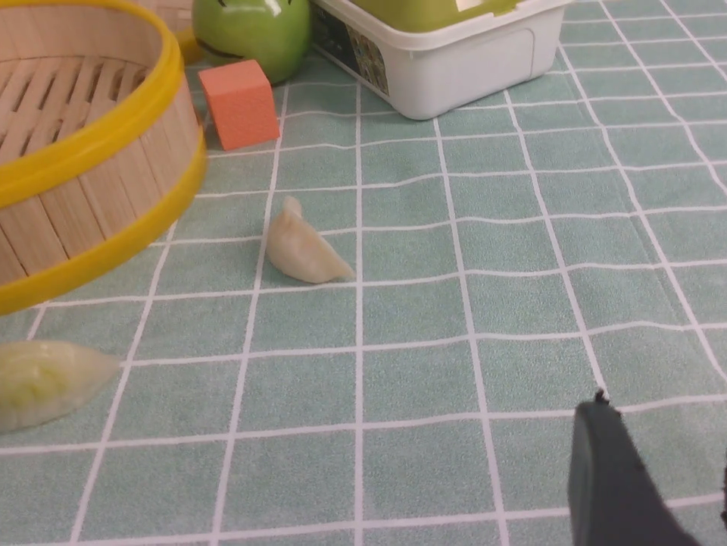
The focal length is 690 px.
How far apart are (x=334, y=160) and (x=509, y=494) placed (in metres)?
0.225

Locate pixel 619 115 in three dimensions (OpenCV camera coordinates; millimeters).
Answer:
(153, -94, 406)

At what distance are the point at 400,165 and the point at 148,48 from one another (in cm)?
16.6

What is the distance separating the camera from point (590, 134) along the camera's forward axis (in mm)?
393

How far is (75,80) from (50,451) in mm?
266

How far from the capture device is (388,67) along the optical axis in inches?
16.00

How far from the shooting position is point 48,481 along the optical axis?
0.834 feet

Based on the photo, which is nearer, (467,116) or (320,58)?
(467,116)

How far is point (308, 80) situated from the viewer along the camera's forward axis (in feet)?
1.540

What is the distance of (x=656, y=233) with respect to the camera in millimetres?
325

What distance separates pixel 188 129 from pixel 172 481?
0.648 ft

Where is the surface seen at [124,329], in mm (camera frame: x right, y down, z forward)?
(-104, 25, 309)

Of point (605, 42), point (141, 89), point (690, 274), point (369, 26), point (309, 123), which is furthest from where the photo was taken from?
point (605, 42)

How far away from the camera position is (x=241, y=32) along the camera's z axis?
42.2 centimetres

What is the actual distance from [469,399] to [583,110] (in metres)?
0.231

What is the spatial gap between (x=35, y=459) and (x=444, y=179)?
0.232 meters

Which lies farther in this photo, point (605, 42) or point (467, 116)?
point (605, 42)

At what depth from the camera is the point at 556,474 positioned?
0.775 feet

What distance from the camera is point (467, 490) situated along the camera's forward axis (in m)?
0.235

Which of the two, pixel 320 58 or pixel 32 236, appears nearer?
pixel 32 236

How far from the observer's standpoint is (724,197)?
1.116 feet

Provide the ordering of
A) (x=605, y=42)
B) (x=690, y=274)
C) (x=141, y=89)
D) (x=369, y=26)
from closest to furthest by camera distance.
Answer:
(x=690, y=274), (x=141, y=89), (x=369, y=26), (x=605, y=42)

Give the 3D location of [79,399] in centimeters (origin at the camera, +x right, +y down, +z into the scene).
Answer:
(-11.0, 4.9, 27.5)
